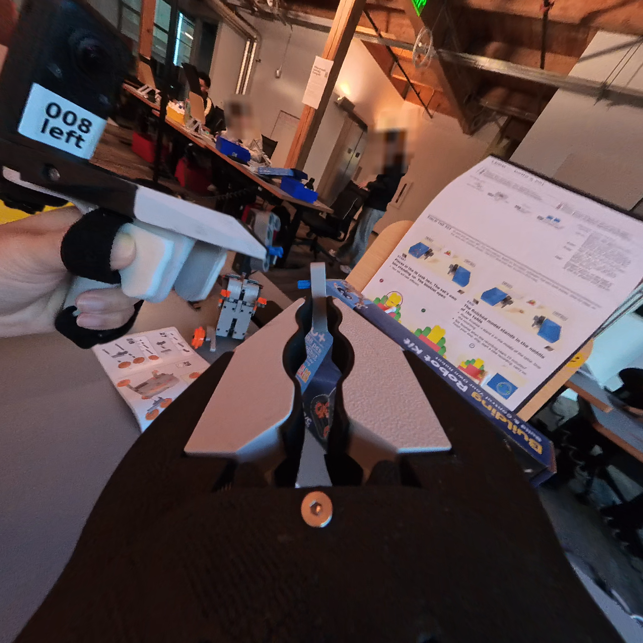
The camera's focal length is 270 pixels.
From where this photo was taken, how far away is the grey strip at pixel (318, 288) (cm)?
14.7 centimetres or so.
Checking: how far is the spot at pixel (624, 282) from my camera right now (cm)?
Depth: 34.2 centimetres.
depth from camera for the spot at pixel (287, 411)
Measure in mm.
73 millimetres from the camera.
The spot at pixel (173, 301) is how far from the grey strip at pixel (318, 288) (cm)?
Close to 51.5 centimetres.
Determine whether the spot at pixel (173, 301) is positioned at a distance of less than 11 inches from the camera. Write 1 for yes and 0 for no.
0
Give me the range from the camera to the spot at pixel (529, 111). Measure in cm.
It's roughly 467.5 centimetres from the lens.
